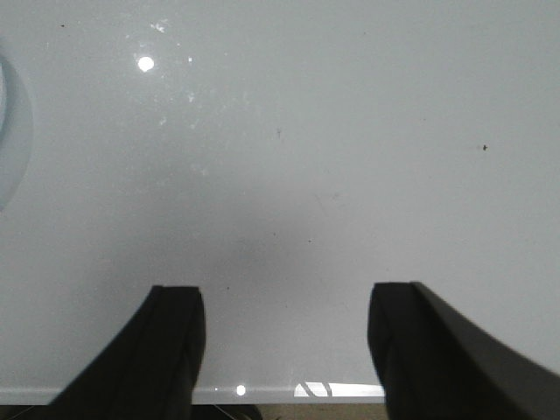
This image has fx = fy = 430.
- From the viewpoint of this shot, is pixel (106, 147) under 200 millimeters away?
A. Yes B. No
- B.
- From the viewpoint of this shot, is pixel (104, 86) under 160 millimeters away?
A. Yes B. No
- B.
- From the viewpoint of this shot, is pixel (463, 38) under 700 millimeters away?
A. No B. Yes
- B.
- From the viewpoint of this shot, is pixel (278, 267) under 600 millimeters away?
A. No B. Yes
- B.
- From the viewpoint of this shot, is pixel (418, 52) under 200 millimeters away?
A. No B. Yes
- A.
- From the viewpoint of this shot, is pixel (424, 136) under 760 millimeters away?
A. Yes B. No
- A.
